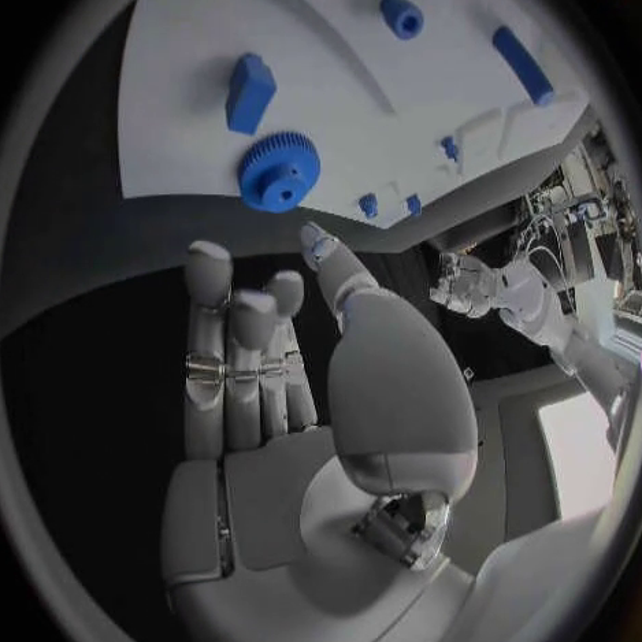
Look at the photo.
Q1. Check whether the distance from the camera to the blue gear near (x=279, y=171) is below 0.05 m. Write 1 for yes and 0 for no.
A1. 0

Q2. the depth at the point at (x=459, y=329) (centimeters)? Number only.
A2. 251.9

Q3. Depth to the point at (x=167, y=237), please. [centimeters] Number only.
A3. 12.9

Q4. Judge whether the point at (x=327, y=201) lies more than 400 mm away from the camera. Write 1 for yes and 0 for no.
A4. 0

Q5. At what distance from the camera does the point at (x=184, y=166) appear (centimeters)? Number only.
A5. 7.7

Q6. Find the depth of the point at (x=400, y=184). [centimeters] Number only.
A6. 19.3

